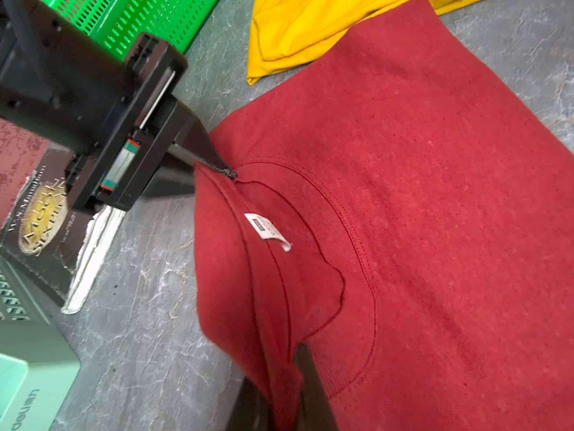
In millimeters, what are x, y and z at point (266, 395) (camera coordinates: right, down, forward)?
(-5, 43, 72)

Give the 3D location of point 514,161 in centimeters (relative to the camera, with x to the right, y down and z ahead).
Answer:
(12.4, -2.8, 15.1)

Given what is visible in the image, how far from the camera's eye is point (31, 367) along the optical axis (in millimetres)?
226

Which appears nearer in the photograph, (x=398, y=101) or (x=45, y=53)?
(x=45, y=53)

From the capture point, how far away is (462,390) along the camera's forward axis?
13.1cm

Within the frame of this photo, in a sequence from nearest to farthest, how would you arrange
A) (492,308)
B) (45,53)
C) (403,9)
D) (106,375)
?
(45,53), (492,308), (403,9), (106,375)

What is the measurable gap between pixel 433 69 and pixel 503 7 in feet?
0.23

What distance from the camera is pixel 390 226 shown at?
0.548 feet

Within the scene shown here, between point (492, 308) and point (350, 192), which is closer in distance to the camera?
point (492, 308)

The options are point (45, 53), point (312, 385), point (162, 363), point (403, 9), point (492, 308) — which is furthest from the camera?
point (162, 363)

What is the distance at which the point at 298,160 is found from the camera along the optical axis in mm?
209

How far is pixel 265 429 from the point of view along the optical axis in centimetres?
6.6

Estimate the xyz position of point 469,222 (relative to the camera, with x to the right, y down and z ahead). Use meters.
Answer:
(0.099, 0.003, 0.151)

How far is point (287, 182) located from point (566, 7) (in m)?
0.21

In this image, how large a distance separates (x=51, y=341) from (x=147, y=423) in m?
0.14

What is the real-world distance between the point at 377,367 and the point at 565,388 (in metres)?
0.07

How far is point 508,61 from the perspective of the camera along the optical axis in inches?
7.02

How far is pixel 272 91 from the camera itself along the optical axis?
0.24 m

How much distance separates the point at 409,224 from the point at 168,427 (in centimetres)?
21.3

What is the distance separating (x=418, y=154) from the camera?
0.17 meters

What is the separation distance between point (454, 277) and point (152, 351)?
228 millimetres

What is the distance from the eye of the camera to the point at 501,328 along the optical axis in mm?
133
